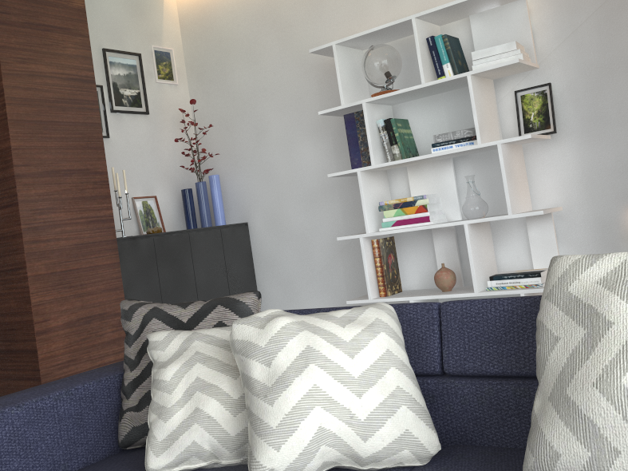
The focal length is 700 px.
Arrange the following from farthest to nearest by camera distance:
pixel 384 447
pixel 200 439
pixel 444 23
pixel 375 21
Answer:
pixel 375 21, pixel 444 23, pixel 200 439, pixel 384 447

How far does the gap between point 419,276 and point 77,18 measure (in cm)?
236

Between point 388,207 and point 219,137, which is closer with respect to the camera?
point 388,207

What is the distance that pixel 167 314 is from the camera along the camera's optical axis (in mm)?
1941

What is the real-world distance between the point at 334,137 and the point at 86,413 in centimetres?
275

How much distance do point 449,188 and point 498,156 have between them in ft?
1.01

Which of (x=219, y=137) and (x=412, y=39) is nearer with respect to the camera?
(x=412, y=39)

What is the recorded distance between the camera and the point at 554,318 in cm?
134

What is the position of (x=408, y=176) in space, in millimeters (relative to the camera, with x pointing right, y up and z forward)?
(529, 336, 3982)

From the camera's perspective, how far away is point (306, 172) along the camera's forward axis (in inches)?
174

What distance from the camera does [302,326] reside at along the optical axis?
158 cm

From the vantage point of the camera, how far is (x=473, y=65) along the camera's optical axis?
136 inches

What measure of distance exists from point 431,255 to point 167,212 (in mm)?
1783

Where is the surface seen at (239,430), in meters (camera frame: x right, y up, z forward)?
(-0.16, -0.43, 1.57)

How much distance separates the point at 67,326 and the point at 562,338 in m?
2.73

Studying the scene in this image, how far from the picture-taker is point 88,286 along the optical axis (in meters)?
3.57

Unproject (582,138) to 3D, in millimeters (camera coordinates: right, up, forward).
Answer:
(1304, 473, 3465)

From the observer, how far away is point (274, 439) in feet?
4.68

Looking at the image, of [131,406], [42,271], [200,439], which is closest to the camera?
[200,439]

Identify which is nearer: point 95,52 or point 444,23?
point 444,23

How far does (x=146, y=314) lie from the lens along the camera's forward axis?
1951mm

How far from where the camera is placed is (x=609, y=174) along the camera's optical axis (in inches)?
134

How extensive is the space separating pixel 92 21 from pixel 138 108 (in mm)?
611
